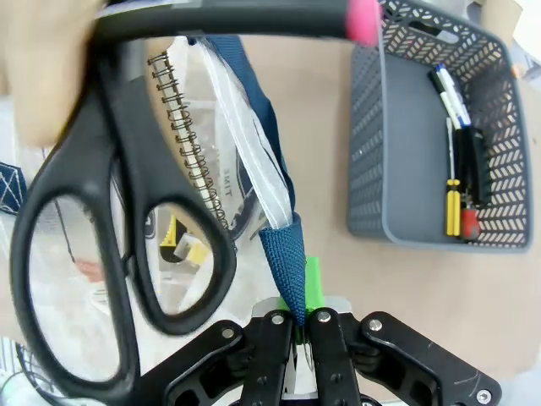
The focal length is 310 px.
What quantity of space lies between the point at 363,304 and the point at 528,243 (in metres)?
0.216

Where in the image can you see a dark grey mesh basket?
(372, 127)

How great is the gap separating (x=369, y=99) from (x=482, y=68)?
225 millimetres

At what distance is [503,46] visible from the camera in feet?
0.942

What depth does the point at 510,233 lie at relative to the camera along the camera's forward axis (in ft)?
0.969

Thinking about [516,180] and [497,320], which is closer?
[516,180]

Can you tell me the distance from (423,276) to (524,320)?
25.9 cm

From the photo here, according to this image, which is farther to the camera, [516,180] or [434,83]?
[434,83]

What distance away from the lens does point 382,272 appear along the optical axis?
0.367m

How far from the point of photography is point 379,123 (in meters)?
0.264

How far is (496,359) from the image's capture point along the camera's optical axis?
0.369 metres

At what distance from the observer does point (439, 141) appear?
392mm

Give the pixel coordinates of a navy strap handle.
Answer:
[283, 245]

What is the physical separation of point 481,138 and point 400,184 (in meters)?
0.139

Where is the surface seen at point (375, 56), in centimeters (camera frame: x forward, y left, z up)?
(27.4, -10.2, 15.5)

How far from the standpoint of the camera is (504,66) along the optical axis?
0.294m

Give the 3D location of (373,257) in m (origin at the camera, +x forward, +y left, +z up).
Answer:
(0.368, -0.123, -0.061)

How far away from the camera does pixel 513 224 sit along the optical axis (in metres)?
0.291
